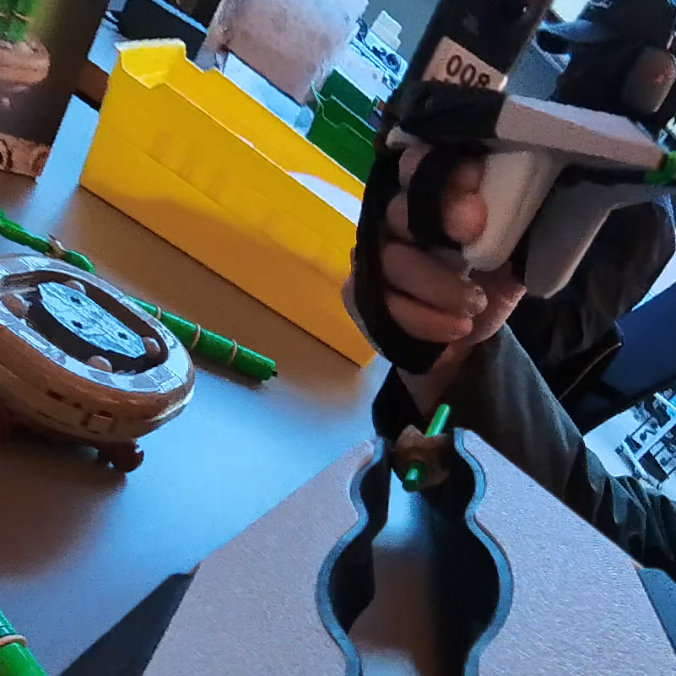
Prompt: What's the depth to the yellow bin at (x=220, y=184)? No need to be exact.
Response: 58 cm

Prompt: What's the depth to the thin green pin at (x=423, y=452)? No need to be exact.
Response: 13 cm

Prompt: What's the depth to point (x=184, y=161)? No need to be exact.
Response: 58 cm

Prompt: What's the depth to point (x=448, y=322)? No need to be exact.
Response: 31 cm

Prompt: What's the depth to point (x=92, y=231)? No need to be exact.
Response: 54 cm

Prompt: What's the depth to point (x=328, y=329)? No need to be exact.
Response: 62 cm

